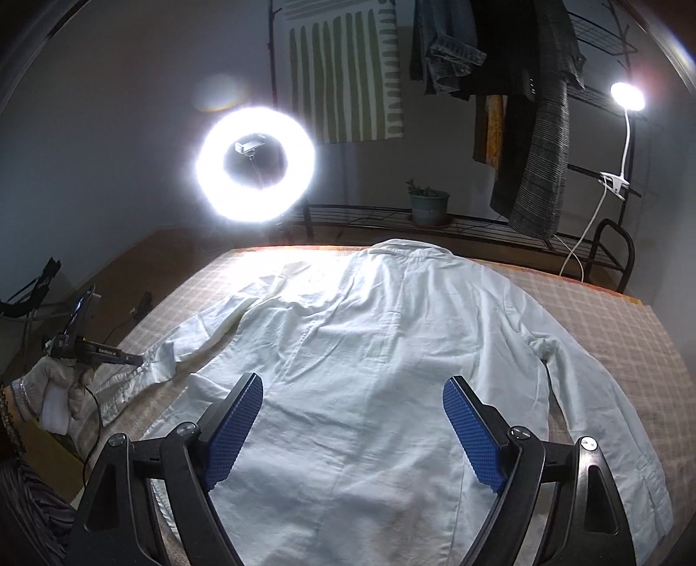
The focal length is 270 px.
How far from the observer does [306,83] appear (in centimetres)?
60.6

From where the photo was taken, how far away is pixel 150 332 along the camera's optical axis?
37.1 cm

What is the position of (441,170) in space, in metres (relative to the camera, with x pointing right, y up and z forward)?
(0.399, 0.558, 0.999)

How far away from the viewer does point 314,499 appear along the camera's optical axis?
6.40 inches

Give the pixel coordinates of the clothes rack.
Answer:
(628, 156)

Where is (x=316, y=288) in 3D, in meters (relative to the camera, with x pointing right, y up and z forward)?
(-0.048, 0.017, 0.399)

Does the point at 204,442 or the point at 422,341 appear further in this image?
the point at 422,341

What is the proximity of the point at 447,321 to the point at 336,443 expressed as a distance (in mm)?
197

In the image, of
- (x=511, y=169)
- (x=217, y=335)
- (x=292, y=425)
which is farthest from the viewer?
(x=511, y=169)

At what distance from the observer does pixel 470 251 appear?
755 mm

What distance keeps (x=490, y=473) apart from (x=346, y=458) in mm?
157

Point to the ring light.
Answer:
(257, 163)

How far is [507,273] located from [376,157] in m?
0.91

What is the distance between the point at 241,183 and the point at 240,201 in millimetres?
38

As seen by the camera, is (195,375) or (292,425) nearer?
(292,425)

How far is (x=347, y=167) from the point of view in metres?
1.13

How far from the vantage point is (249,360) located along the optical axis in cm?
29.4

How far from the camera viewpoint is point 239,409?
8.5 centimetres

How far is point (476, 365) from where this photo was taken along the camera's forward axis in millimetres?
253
